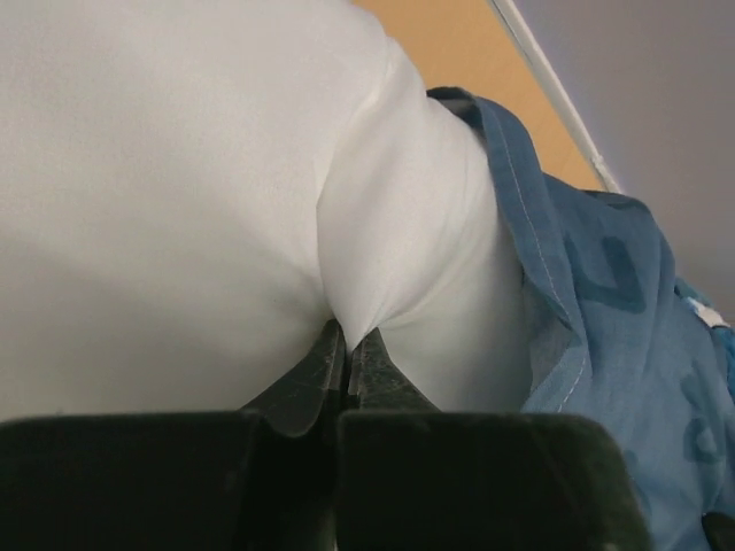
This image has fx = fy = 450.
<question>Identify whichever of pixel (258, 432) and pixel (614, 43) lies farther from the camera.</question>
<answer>It's pixel (614, 43).</answer>
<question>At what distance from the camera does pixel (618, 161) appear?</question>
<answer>Around 55.4 centimetres.</answer>
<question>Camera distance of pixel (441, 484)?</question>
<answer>About 3.1 centimetres.</answer>
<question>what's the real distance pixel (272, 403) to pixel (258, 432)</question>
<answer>4.3 centimetres</answer>
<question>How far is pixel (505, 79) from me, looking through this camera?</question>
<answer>About 44.5 centimetres from the camera.</answer>
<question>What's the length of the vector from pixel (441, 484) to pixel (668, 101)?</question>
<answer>That's roughly 55.8 centimetres.</answer>
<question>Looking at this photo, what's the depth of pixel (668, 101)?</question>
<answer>About 45.6 centimetres from the camera.</answer>
